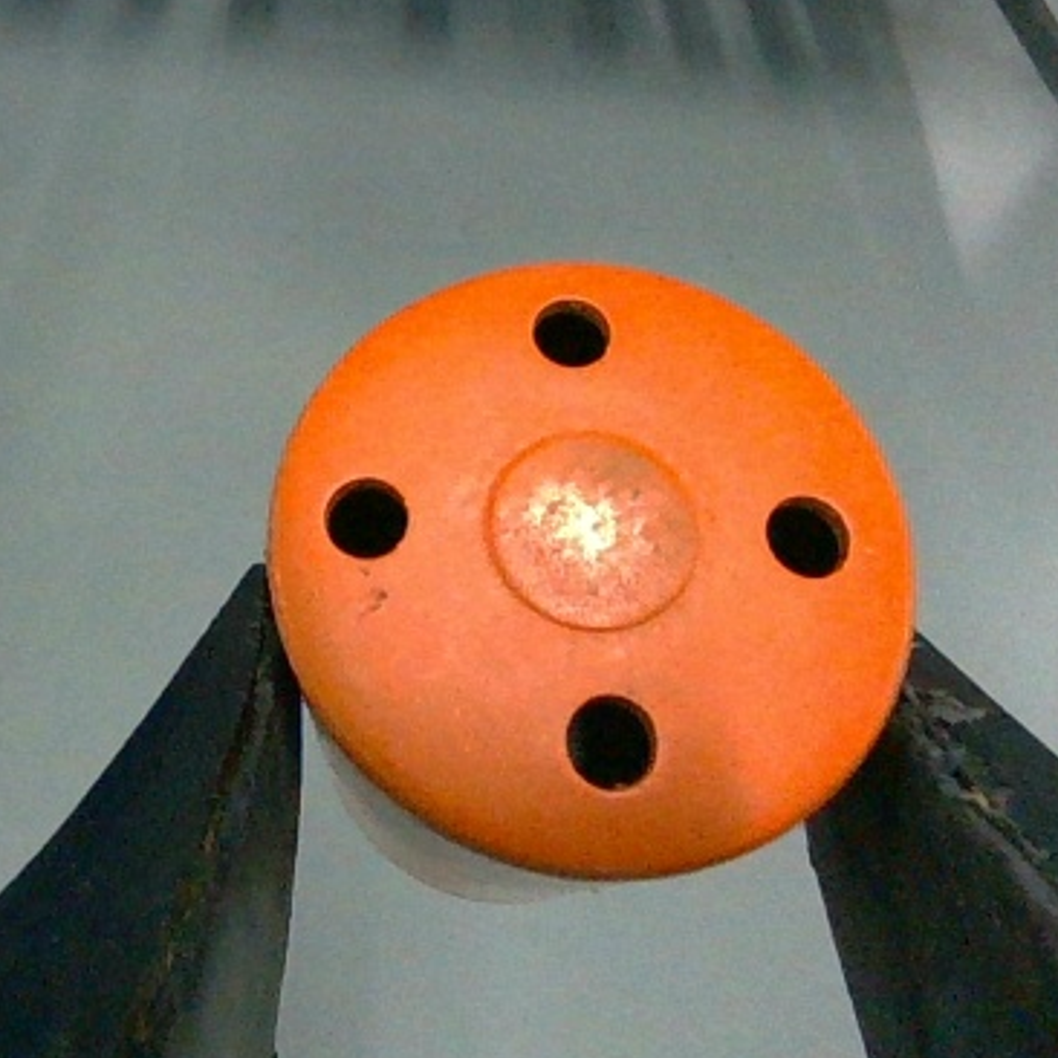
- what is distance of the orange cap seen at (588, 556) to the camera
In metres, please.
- About 0.074 metres from the camera.
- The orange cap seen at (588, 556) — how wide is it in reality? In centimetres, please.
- About 4.2 centimetres, judging by the image.
